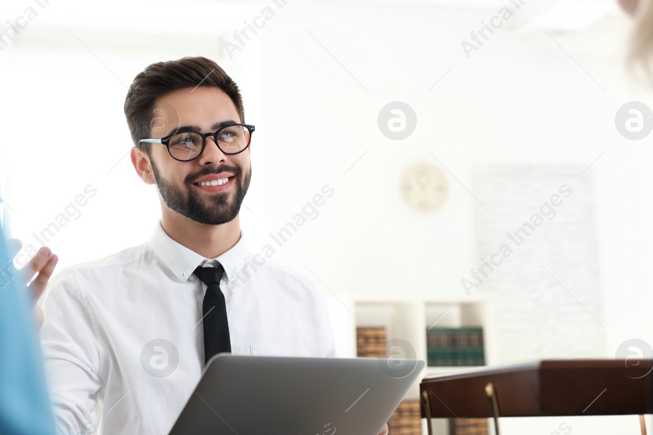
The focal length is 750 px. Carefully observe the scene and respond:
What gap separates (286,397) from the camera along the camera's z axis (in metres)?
1.08

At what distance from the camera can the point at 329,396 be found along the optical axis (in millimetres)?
1126

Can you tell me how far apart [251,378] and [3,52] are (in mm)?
4324

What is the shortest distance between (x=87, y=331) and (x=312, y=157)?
2.91m

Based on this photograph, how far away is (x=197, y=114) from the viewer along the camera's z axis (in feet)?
8.03

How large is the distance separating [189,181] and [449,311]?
2.84 m

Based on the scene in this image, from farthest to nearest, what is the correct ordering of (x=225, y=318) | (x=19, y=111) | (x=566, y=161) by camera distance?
(x=566, y=161)
(x=19, y=111)
(x=225, y=318)

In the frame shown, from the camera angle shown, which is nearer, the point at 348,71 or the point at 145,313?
the point at 145,313

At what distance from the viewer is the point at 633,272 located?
555cm

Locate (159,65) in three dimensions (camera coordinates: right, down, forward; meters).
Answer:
(-0.56, -0.51, 2.51)

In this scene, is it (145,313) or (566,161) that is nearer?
(145,313)

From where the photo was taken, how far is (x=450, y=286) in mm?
5082

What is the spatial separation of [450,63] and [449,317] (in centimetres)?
182

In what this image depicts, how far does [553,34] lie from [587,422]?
9.08 feet

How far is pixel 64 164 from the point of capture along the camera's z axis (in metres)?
4.61

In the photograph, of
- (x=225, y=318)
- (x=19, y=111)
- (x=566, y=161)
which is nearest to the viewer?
(x=225, y=318)

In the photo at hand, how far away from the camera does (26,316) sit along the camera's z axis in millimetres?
326

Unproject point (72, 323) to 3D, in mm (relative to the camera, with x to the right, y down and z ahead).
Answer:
(-750, 312, 2173)

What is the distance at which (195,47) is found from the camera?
517 centimetres

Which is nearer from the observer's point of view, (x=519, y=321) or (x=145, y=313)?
(x=145, y=313)

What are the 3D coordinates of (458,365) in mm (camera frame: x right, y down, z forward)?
(802, 902, 4617)

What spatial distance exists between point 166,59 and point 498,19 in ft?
7.84

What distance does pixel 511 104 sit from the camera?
5.51m
